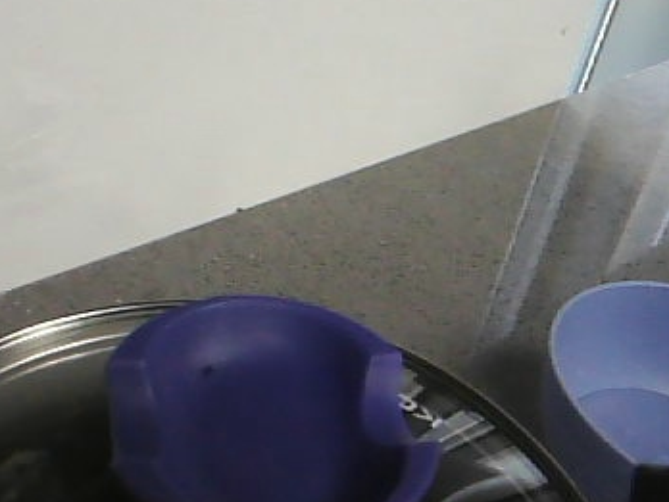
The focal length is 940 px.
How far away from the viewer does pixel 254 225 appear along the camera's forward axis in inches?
22.00

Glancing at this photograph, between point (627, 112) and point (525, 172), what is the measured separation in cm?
17.2

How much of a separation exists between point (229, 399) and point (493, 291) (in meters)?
0.387

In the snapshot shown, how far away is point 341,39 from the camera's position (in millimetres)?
555

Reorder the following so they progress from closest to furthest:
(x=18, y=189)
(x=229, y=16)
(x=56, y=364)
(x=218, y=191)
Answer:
1. (x=56, y=364)
2. (x=18, y=189)
3. (x=229, y=16)
4. (x=218, y=191)

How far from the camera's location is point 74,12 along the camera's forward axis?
16.31 inches

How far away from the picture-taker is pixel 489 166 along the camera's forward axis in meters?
0.678

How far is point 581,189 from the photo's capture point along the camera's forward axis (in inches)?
26.49

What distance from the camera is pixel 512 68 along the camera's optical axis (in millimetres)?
723

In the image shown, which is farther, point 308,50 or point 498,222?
point 498,222

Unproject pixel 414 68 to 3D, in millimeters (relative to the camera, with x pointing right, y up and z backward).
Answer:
(53, 121, -627)

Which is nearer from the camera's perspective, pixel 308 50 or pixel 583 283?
pixel 308 50

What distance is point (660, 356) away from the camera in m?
0.461

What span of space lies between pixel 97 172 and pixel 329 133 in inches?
6.84

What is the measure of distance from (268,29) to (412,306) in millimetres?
169

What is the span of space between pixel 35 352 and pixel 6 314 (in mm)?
230

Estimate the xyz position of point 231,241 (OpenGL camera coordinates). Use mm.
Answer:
(-59, 5, -541)

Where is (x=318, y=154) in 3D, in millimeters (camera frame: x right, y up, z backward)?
(-10, 61, -601)

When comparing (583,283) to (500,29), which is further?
(500,29)

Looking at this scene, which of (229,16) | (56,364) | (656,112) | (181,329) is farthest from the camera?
(656,112)

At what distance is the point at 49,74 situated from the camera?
421mm

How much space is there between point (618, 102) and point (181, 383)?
71.0 centimetres

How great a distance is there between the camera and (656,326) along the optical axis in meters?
0.458
